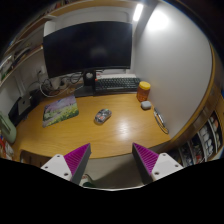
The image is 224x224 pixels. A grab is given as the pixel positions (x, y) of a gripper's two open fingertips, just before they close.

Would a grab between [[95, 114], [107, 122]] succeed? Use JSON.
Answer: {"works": true}

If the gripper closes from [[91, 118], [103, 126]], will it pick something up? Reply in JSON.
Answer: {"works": false, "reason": "slips"}

